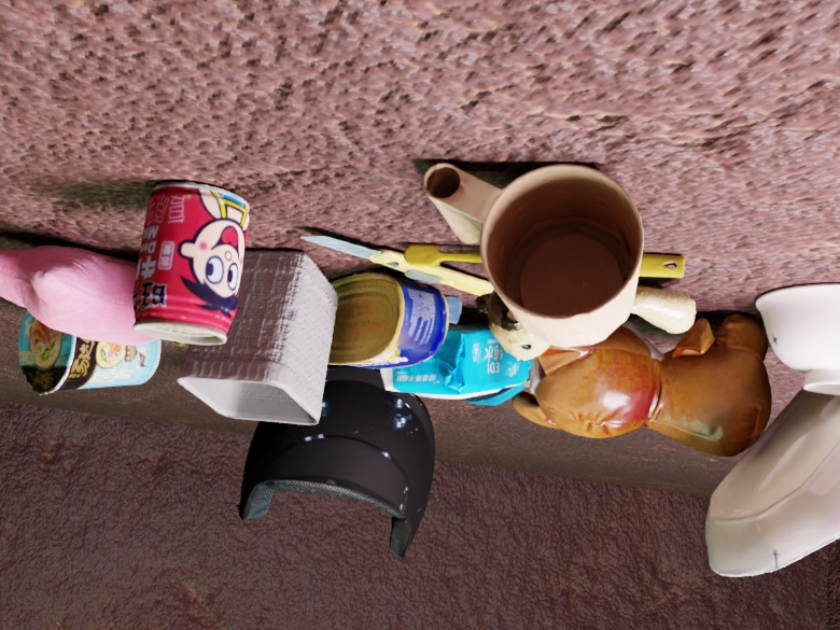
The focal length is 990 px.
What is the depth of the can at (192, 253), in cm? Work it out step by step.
Edges: (203, 183), (179, 343)
Physical size across the view ~ 10.5 cm
Size in the image = sqrt((203 - 179)**2 + (343 - 183)**2) = 162 px
Depth = focal length * physical size / size in the image = 990 * 10.5 / 162 = 64.2 cm
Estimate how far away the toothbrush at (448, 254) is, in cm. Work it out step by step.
Edges: (405, 256), (685, 266)
Physical size across the view ~ 19.2 cm
Size in the image = sqrt((685 - 405)**2 + (266 - 256)**2) = 280 px
Depth = focal length * physical size / size in the image = 990 * 19.2 / 280 = 67.9 cm
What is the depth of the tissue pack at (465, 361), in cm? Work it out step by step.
Edges: (380, 369), (524, 388)
Physical size across the view ~ 13.1 cm
Size in the image = sqrt((524 - 380)**2 + (388 - 369)**2) = 145 px
Depth = focal length * physical size / size in the image = 990 * 13.1 / 145 = 89.4 cm
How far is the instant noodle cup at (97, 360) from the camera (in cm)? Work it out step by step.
Edges: (18, 346), (154, 374)
Physical size across the view ~ 15.0 cm
Size in the image = sqrt((154 - 18)**2 + (374 - 346)**2) = 139 px
Depth = focal length * physical size / size in the image = 990 * 15.0 / 139 = 106.8 cm
